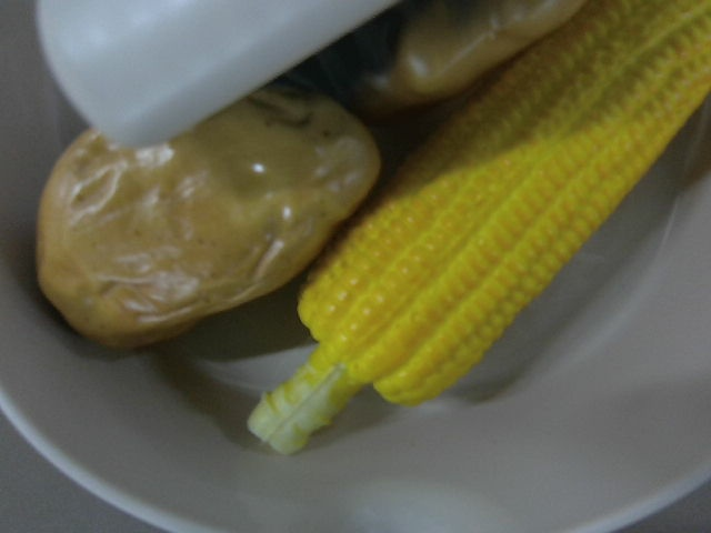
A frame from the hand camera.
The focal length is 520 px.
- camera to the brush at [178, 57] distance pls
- ~9.4 cm
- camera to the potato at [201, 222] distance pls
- ~12.1 cm
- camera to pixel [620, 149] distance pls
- ~12.7 cm
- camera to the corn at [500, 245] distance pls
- ~12.7 cm
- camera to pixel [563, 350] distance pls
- ~15.5 cm
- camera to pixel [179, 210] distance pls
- ~12.1 cm
